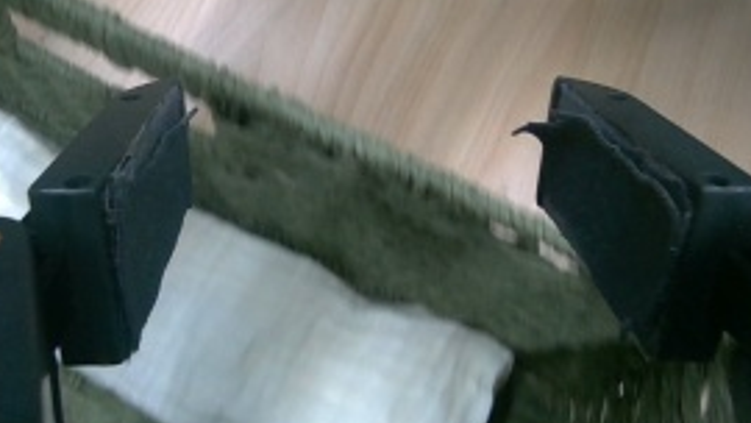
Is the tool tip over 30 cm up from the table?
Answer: no
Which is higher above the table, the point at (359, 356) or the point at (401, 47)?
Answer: the point at (359, 356)
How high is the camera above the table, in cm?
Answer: 24.8 cm
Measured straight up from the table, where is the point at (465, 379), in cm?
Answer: 2.8 cm
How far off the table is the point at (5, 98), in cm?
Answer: 3.0 cm
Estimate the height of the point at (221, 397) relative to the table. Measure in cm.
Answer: 1.6 cm
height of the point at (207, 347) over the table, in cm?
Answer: 1.8 cm
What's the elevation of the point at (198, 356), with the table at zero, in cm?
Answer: 1.7 cm
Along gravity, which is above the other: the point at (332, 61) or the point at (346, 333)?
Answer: the point at (346, 333)
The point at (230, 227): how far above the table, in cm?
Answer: 2.2 cm
